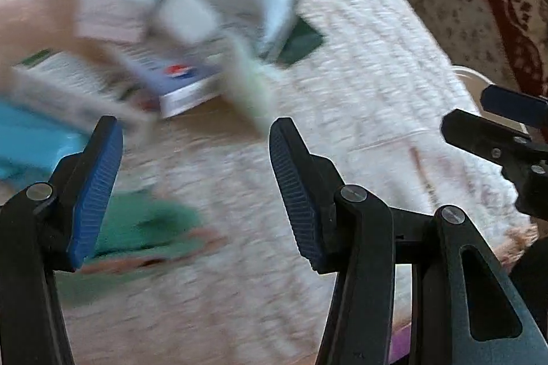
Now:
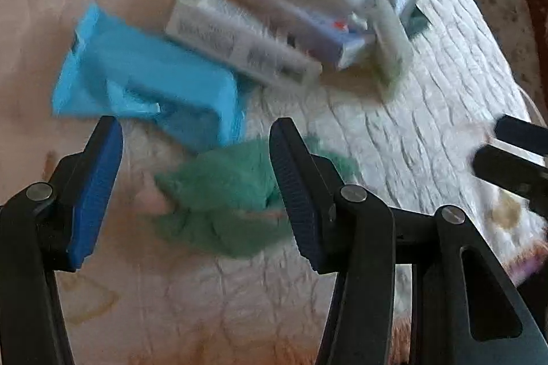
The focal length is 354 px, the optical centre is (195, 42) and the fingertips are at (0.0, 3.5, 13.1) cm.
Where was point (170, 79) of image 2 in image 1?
[15, 143]
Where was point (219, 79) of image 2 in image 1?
[60, 139]
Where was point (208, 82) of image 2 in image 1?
[48, 143]
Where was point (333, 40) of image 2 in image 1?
[159, 88]
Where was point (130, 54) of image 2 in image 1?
out of view
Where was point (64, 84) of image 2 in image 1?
out of view
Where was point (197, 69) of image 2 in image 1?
[40, 131]
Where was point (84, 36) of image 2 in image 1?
out of view
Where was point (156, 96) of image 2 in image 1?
[3, 160]
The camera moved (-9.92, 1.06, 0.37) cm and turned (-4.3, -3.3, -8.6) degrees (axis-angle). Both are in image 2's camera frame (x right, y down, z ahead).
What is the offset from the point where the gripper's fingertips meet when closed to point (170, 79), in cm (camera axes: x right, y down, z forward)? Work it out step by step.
In image 1: (15, 143)
Lens distortion: too large to triangulate
Depth ≈ 20.9 cm
Right of the camera = (x − centre x) × depth ÷ focal length = (170 − 195) × 20.9 ÷ 354 = -1.5 cm
Down from the camera = (y − centre y) × depth ÷ focal length = (79 − 42) × 20.9 ÷ 354 = 2.2 cm
From the fingertips = (right, down, depth) − fingertips = (-1.5, 2.2, 20.9) − (0.0, 3.5, 13.1) = (-1.5, -1.3, 7.8) cm
Would the fingertips close on that exact spot? no
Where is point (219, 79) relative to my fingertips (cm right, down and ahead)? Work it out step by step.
In image 1: (60, 139)
Lens distortion: too large to triangulate
Depth ≈ 21.7 cm
Right of the camera = (x − centre x) × depth ÷ focal length = (219 − 195) × 21.7 ÷ 354 = 1.5 cm
Down from the camera = (y − centre y) × depth ÷ focal length = (79 − 42) × 21.7 ÷ 354 = 2.3 cm
From the fingertips = (right, down, depth) − fingertips = (1.5, 2.3, 21.7) − (0.0, 3.5, 13.1) = (1.5, -1.2, 8.6) cm
Would the fingertips close on that exact spot? no
